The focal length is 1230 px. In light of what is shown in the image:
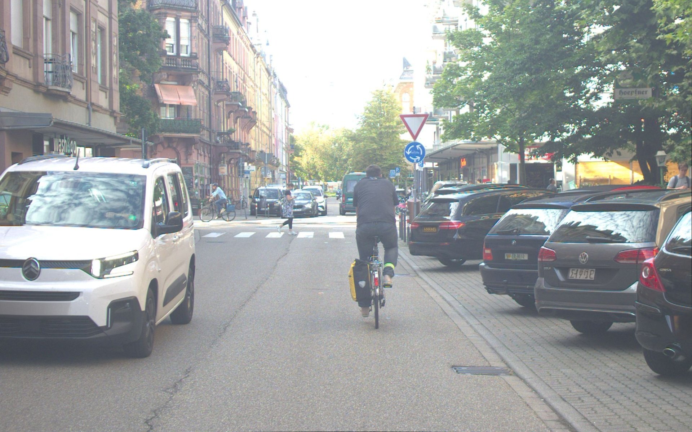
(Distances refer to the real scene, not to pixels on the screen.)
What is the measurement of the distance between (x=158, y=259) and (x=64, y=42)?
26852 mm

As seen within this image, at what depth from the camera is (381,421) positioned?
27.2 ft

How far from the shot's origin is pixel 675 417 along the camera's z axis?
8.40 meters

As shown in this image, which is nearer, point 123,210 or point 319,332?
point 123,210

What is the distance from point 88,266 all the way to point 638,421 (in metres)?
4.69

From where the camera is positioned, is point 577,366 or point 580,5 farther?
point 580,5

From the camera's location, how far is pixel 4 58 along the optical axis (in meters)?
27.9

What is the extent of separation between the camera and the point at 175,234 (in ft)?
38.4

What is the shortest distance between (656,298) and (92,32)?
33.0m

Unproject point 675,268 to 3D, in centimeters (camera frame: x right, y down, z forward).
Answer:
(252, 43, 939)

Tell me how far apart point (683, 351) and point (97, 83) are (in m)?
33.0

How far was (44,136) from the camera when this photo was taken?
32.8 m

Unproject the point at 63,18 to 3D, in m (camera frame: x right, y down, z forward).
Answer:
(-8.26, -5.68, 36.43)

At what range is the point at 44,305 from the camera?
1030 centimetres

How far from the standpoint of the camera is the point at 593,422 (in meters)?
8.31

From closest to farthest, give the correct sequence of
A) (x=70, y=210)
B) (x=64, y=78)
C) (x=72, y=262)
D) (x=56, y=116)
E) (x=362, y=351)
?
(x=72, y=262)
(x=362, y=351)
(x=70, y=210)
(x=56, y=116)
(x=64, y=78)

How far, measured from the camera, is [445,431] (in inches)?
314

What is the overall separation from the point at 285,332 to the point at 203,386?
145 inches

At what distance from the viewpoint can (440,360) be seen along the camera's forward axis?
37.3 feet

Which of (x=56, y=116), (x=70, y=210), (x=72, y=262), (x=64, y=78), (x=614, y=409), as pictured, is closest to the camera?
(x=614, y=409)

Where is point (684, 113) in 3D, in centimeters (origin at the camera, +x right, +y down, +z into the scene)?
(897, -257, 3245)

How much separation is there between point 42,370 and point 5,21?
2099 centimetres

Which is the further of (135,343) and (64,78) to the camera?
(64,78)
